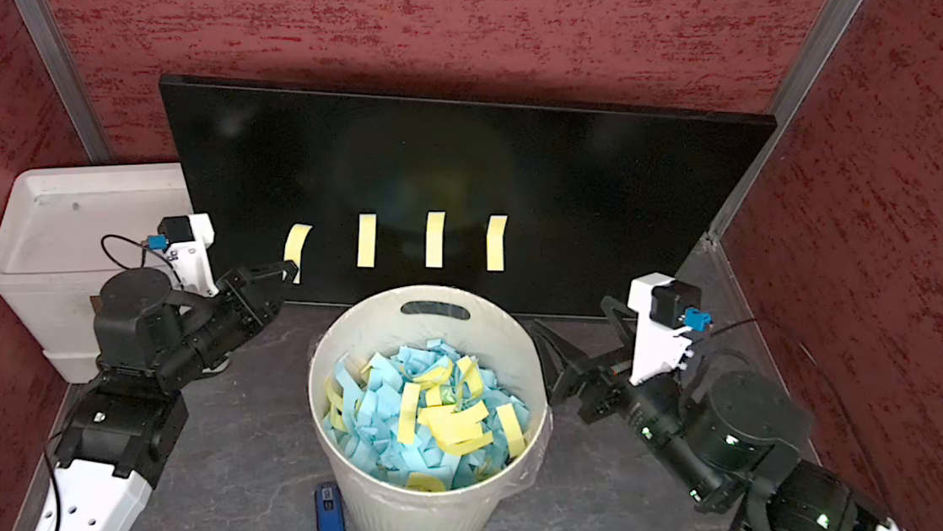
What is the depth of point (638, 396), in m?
0.53
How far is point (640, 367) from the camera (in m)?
0.52
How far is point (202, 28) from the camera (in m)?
0.95
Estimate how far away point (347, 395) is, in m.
0.77
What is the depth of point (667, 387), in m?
0.53
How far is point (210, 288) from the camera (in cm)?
60.0
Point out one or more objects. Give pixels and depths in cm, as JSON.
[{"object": "blue black utility knife", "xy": [331, 520], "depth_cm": 83.0}]
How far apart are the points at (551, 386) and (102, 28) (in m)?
0.87
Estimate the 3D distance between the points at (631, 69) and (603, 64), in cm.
5.0
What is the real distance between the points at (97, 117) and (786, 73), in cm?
117.5
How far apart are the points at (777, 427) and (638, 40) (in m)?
0.73
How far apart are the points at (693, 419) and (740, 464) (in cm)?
4.3
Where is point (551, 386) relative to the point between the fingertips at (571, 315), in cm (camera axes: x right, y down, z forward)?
-3.2, 6.3, -4.7
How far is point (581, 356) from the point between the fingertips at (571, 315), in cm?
9.2
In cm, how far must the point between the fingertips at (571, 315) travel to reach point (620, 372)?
10.4
